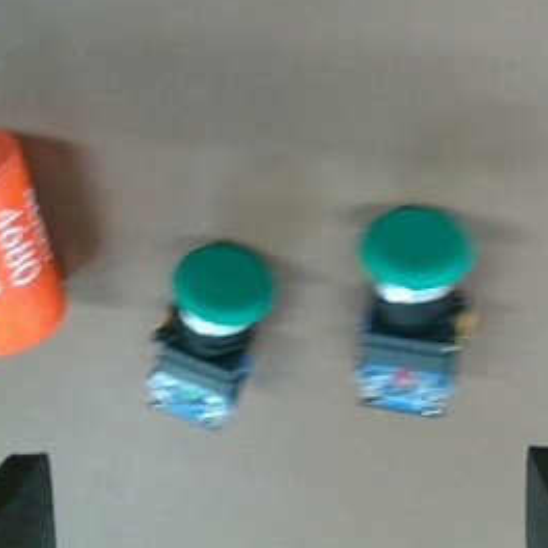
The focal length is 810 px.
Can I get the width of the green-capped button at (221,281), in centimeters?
3.7 cm
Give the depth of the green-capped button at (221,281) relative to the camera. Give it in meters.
0.306 m
